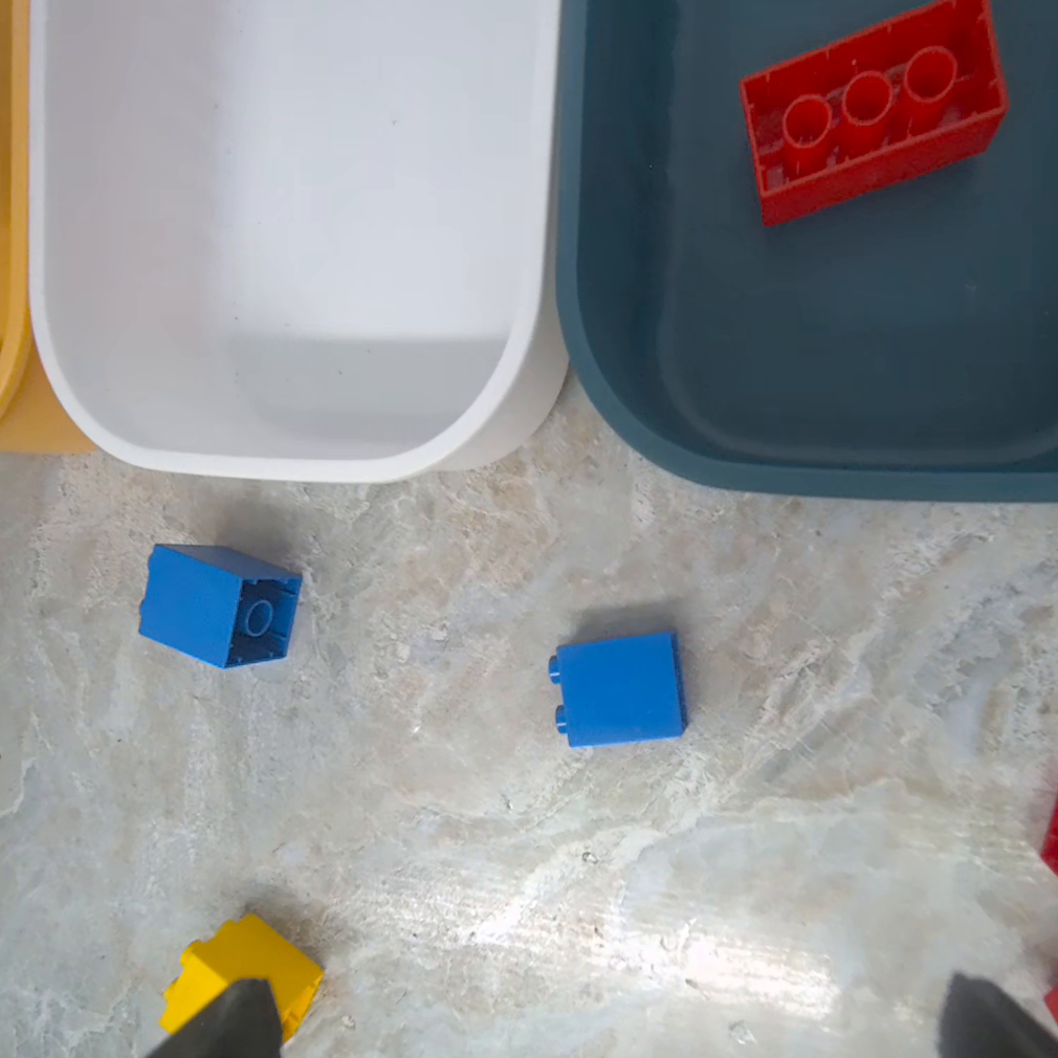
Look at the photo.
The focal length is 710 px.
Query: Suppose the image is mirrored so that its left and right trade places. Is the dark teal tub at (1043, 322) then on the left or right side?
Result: left
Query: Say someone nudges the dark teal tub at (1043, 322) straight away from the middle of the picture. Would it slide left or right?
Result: right
